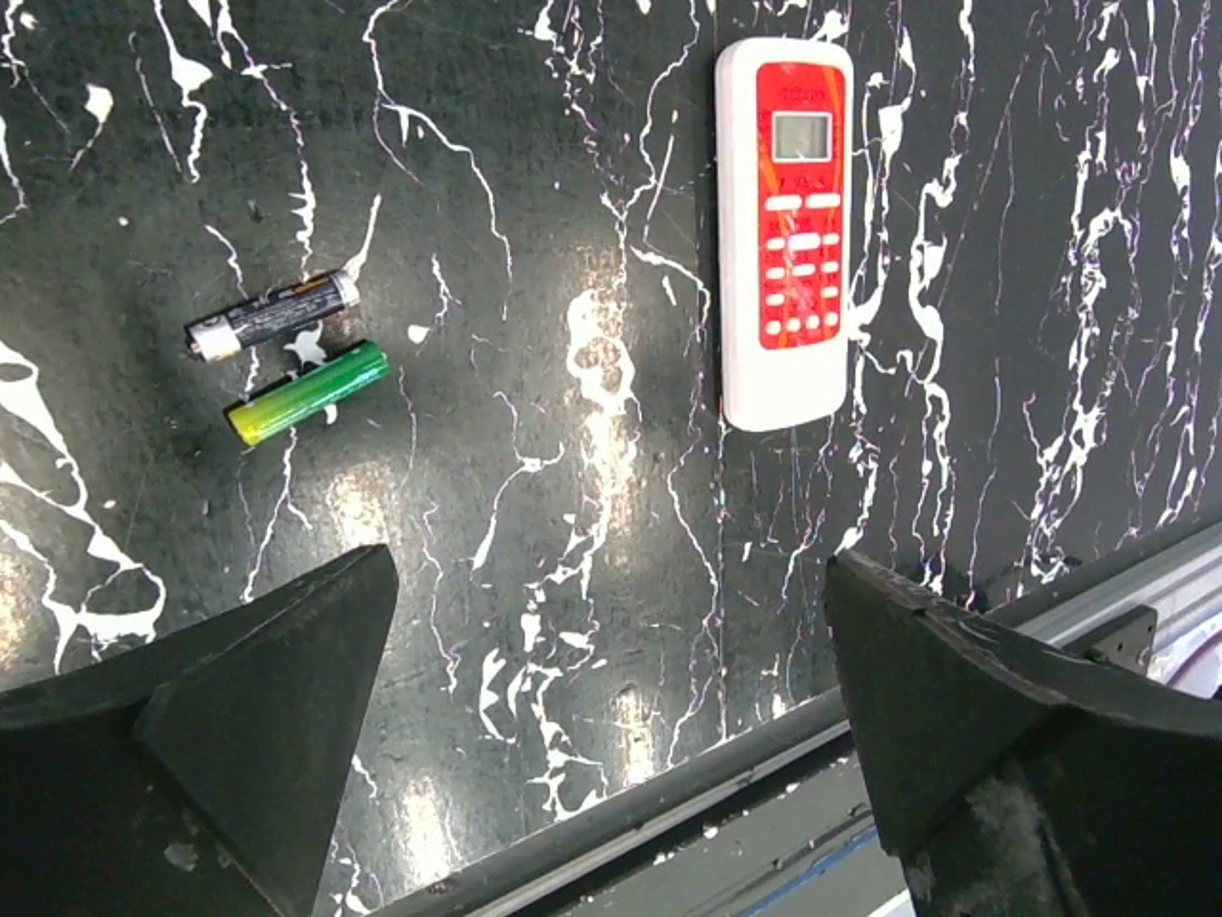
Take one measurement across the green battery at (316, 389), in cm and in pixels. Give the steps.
Real span ≈ 4.3 cm
Edge pixels: (236, 429), (385, 355)
Span in pixels = √((385 - 236)² + (429 - 355)²) = 166 px
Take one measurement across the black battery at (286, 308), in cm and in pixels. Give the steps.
Real span ≈ 4.4 cm
Edge pixels: (188, 347), (353, 282)
Span in pixels = √((353 - 188)² + (347 - 282)²) = 177 px
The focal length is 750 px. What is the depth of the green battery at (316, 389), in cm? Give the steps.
Depth = focal length · real span / span in pixels = 750 · 4.3 / 166 = 19.4 cm
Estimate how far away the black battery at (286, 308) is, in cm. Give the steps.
Depth = focal length · real span / span in pixels = 750 · 4.4 / 177 = 18.6 cm
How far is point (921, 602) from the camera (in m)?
0.111
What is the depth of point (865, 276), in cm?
31.0
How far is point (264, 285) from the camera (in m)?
0.196
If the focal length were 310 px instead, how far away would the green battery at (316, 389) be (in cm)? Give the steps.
Depth = focal length · real span / span in pixels = 310 · 4.3 / 166 = 8.0 cm
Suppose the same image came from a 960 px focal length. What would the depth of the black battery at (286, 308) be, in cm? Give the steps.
Depth = focal length · real span / span in pixels = 960 · 4.4 / 177 = 23.9 cm
